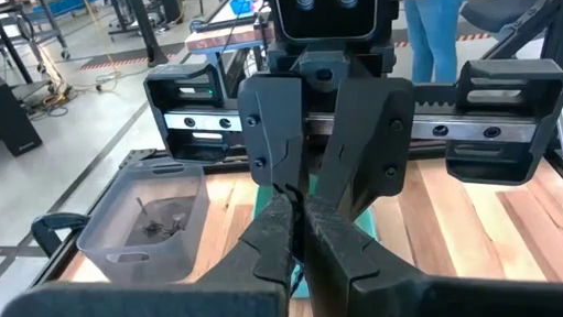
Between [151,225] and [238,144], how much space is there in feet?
1.446

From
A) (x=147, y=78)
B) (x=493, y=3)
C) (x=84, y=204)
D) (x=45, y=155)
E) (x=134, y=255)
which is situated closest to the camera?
(x=147, y=78)

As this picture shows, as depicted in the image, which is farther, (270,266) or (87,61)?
(87,61)

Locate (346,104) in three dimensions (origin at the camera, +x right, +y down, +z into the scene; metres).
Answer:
(0.025, -0.021, 0.141)

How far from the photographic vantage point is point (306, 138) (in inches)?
6.19

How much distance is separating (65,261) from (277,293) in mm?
611

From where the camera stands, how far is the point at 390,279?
0.061 m

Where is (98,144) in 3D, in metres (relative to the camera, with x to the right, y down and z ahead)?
(-1.477, -0.111, 2.802)

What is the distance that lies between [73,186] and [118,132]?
2.298ft

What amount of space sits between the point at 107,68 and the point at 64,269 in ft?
14.963

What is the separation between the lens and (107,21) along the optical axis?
5566 millimetres

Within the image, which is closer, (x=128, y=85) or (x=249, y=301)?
(x=249, y=301)

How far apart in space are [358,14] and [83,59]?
563.0 centimetres

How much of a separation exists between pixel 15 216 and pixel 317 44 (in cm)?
265.4

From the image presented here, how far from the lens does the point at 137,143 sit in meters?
2.702

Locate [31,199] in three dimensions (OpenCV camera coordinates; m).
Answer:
(-1.676, 0.278, 2.301)

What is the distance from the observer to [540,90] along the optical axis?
14.3 cm

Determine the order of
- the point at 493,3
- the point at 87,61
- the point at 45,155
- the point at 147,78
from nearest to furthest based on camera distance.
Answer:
1. the point at 147,78
2. the point at 493,3
3. the point at 45,155
4. the point at 87,61

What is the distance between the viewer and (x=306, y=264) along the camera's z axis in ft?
0.300

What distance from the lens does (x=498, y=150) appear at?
167 mm

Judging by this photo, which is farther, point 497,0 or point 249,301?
point 497,0

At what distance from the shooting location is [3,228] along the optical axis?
2.084 meters

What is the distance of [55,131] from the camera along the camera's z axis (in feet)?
10.353
